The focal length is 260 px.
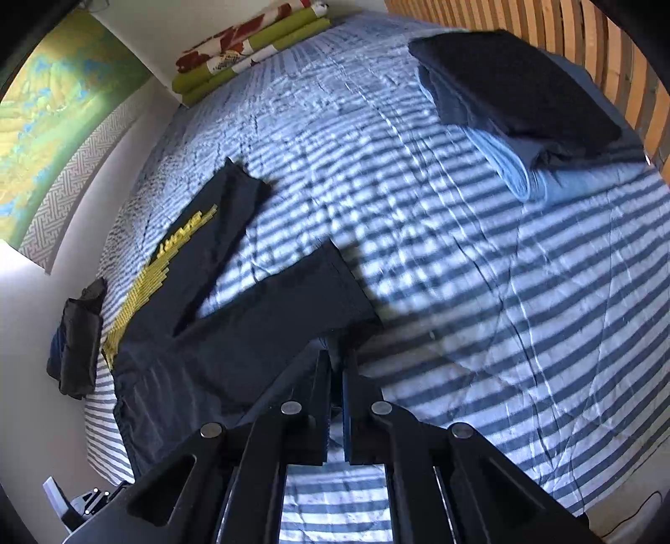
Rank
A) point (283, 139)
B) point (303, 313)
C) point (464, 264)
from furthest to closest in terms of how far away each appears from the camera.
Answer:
point (283, 139)
point (303, 313)
point (464, 264)

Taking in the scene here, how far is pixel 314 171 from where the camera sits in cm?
30.8

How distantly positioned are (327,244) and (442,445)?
0.209 meters

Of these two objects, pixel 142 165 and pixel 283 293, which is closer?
pixel 283 293

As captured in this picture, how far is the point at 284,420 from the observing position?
7.3 centimetres

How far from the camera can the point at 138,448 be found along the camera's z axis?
10.46 inches

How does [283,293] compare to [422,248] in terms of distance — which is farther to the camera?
[283,293]

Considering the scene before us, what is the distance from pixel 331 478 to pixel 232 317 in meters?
0.192

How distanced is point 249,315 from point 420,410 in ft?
0.613

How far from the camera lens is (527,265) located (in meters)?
0.173

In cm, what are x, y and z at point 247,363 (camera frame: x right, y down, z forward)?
(-8.8, 7.2, 24.3)

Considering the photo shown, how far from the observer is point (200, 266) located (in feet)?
1.072

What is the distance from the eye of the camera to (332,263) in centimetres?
24.0

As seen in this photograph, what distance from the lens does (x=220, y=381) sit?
0.814ft

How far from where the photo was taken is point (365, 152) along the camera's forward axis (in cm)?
28.5

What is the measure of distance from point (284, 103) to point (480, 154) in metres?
0.423

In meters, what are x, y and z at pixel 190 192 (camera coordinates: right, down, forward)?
(-0.304, -0.207, 0.453)
